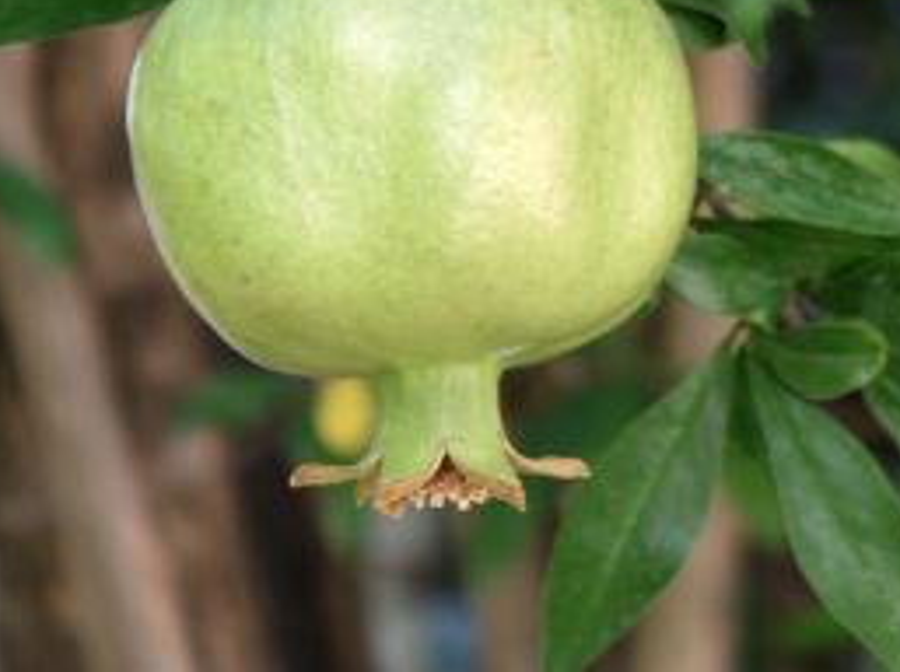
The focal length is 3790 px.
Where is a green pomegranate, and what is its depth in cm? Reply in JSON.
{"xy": [418, 162], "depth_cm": 48.7}
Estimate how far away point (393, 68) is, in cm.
48.7
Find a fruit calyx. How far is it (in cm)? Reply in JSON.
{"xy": [439, 446], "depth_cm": 52.7}
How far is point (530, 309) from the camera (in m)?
0.500
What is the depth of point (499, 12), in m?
0.492
